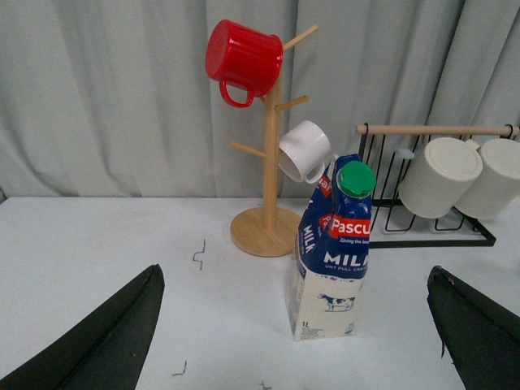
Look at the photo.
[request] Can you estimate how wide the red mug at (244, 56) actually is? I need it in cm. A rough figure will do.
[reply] 9 cm
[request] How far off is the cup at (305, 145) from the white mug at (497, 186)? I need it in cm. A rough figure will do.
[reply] 26 cm
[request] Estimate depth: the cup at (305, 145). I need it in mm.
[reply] 463 mm
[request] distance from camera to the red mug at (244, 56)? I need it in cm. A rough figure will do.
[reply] 35 cm
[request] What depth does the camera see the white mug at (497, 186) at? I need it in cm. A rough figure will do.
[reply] 43 cm
